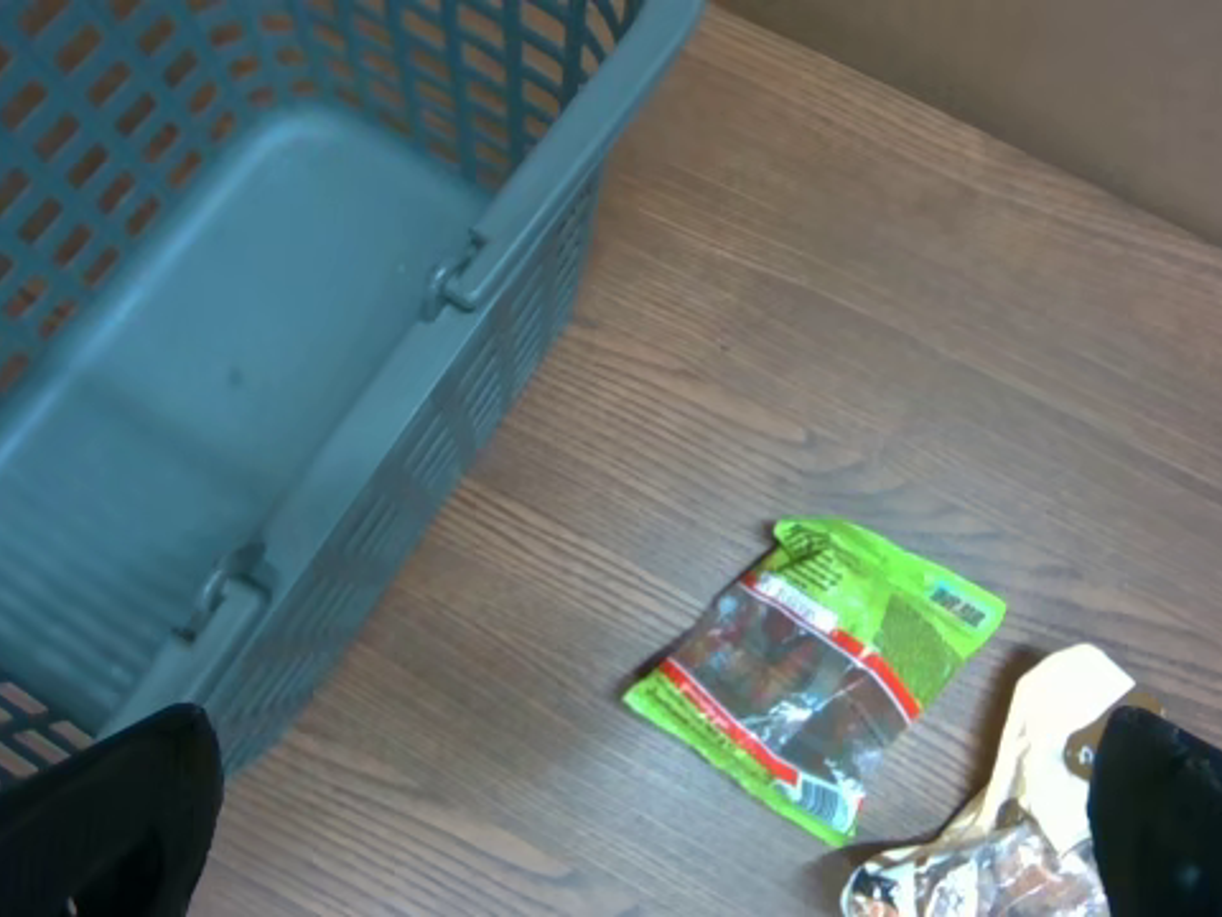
- For a 23 cm opening, is the packet near [838, 635] narrow enough? True or false?
= true
- Between the packet near [838, 635] and the basket near [207, 215], what's the distance? (Unit: cm) Just the number.
= 45
